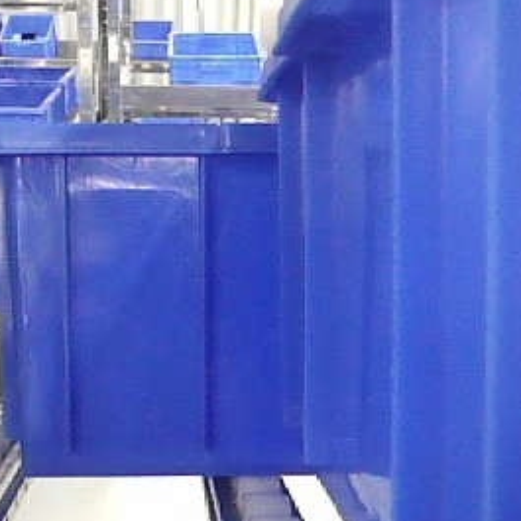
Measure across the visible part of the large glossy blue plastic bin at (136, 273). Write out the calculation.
True size: about 18.3 cm
Edges: (135, 124), (139, 472)
Apparent size = sqrt((139 - 135)^2 + (472 - 124)^2) = 348 px
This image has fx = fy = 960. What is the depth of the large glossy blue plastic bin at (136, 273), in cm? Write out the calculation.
Distance = focal length * true size / apparent size = 960 * 18.3 / 348 = 50.5 cm
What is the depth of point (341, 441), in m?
0.341
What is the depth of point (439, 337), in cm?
22.4
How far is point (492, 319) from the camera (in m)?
0.182
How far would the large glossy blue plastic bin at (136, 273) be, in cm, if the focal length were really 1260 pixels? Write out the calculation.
Distance = focal length * true size / apparent size = 1260 * 18.3 / 348 = 66.3 cm
